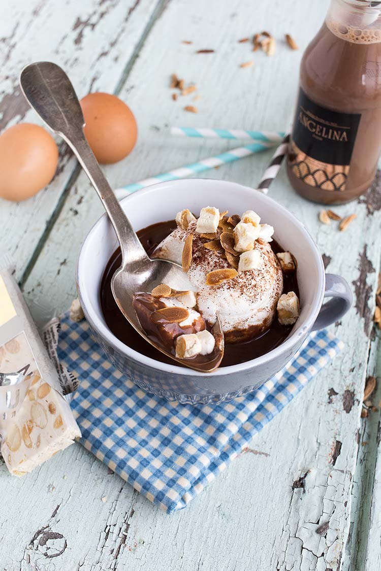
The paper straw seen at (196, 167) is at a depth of 569 mm.
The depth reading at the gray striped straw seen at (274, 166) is 556 mm.
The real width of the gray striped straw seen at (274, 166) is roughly 7 mm.
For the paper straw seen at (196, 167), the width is 7 mm.
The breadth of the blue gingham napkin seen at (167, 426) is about 142 mm.
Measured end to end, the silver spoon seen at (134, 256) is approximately 187 mm.
